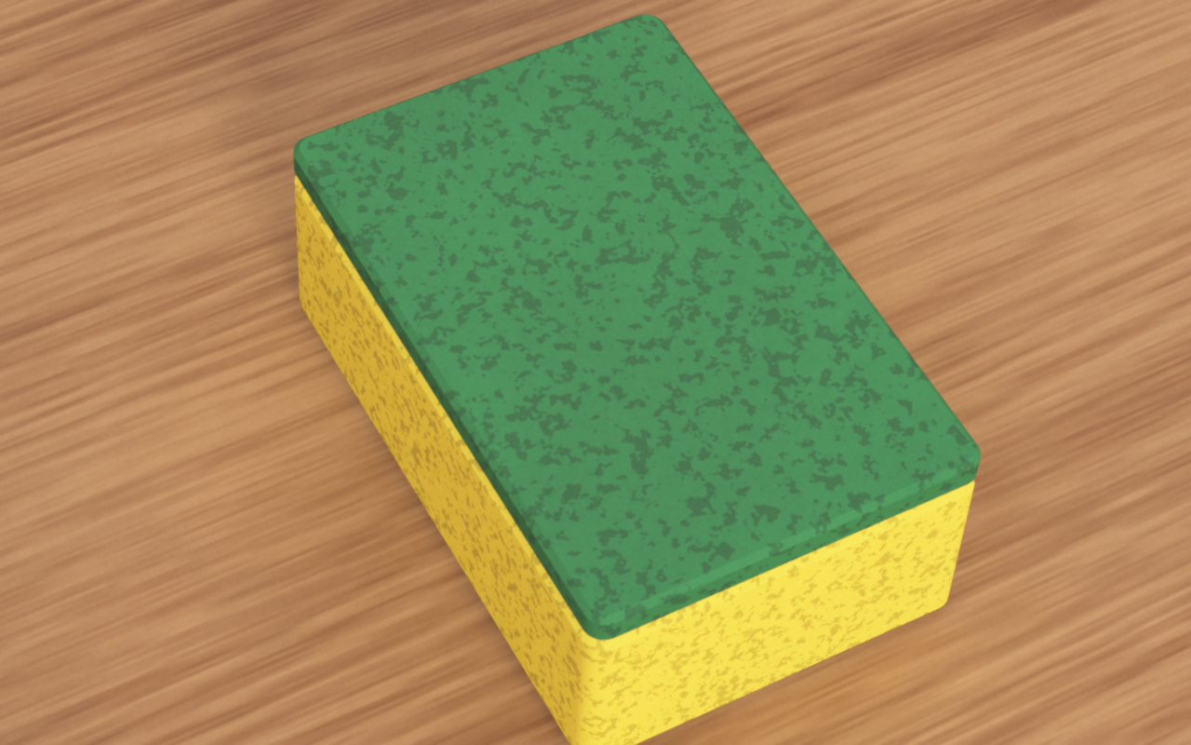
farther from lens, the sponge at x=629, y=380 or the spot at pixel x=113, y=93:
the spot at pixel x=113, y=93
point-to-point distance the spot at pixel x=113, y=93–the spot at pixel x=749, y=399:
14.7 cm
the spot at pixel x=397, y=202 depth (from camera):
50.6 cm
sensor-to-spot at pixel x=749, y=399 distance:
48.6 cm
camera-to-spot at pixel x=434, y=163 distance:
51.2 cm
est. distance the spot at pixel x=263, y=738 to the sponge at x=629, y=380:
7.7 cm
